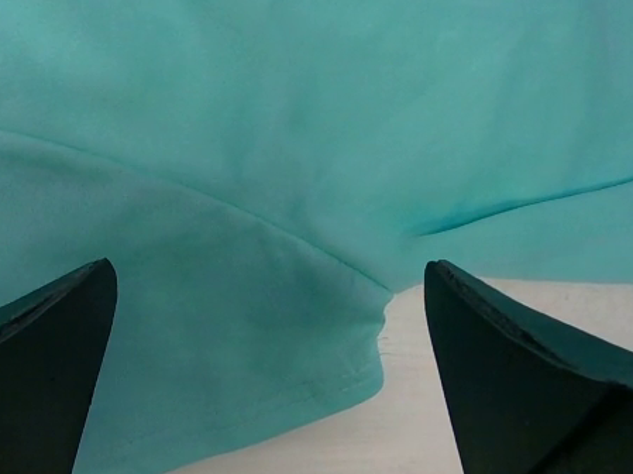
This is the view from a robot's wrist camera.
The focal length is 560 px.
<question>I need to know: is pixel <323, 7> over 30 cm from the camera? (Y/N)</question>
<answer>N.</answer>
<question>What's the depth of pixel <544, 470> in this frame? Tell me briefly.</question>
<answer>It's roughly 8.4 cm from the lens.</answer>
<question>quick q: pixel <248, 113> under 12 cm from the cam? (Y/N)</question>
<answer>N.</answer>
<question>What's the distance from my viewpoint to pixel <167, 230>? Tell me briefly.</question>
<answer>About 18.5 cm from the camera.</answer>
